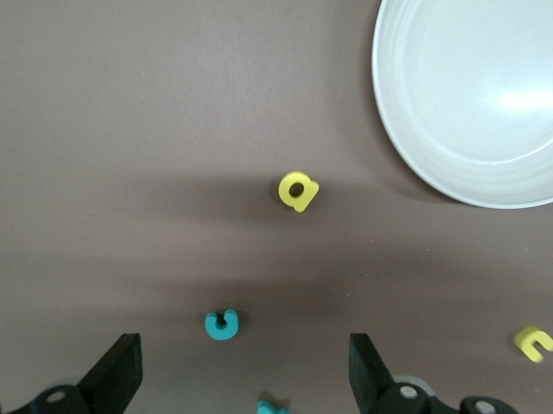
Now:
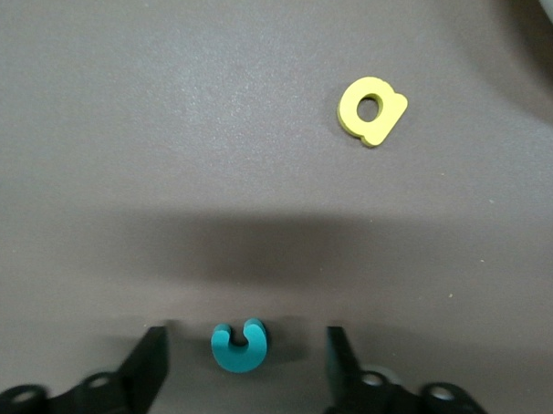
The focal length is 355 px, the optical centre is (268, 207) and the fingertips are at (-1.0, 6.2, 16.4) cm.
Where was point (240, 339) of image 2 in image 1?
[222, 321]
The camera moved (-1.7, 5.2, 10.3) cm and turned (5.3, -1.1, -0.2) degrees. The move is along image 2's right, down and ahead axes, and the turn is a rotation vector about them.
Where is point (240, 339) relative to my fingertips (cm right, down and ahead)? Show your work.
Match in image 1: (222, 321)
Lens distortion: small
Corrected for the turn = (222, 321) rotated by (-5.3, 1.1, 0.2) degrees = (227, 358)
Disparity in y = 358 − 339 = 19 px
Pixels from centre = 358 − 207 = 151 px
Depth = (focal length × move down − pixels from centre × move ahead) / disparity = (355 × 5.2 − 151 × 10.3) / 19 = (1846 − 1555.3) / 19 = 290.7 / 19 = 15.3 cm
Right of the camera = (x − centre x) × depth / focal length = (240 − 268) × 15.3 / 355 = -1.2 cm
Down from the camera = (y − centre y) × depth / focal length = (339 − 207) × 15.3 / 355 = 5.7 cm
Offset = (right, down, depth) − fingertips = (-1.2, 5.7, 15.3) − (-1.0, 6.2, 16.4) = (-0.2, -0.5, -1.1) cm
Between the fingers? yes
